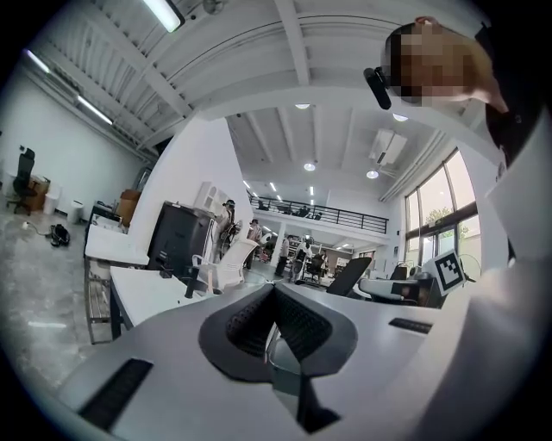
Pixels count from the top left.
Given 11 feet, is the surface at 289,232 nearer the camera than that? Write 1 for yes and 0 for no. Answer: 0
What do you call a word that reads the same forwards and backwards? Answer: A palindrome.
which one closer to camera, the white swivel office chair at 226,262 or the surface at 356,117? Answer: white swivel office chair at 226,262
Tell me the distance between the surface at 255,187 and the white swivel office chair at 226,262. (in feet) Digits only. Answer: 24.4
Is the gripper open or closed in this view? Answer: It looks closed.
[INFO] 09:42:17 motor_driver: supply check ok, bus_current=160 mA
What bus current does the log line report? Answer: The log line reports a bus current of 160 mA.
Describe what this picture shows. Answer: A fisheye view from a gripper shows a bright, white-walled workspace with desks, chairs, an upper level with a railing, large windows, and a person with a blurred face at the upper right.
